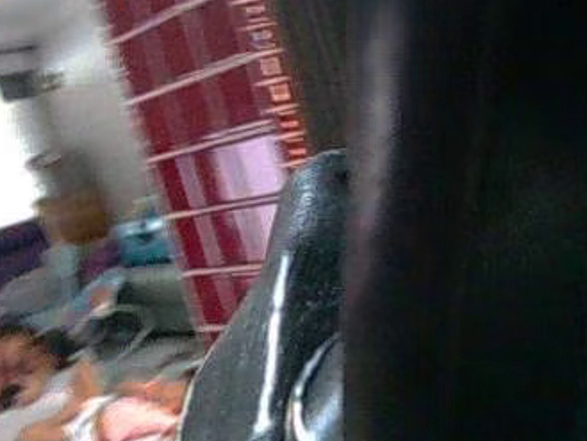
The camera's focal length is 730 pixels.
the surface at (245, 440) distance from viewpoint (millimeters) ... 63
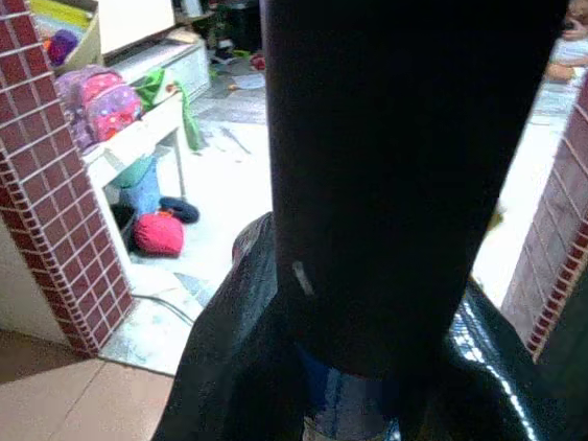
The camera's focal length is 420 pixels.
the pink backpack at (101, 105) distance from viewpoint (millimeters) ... 1000
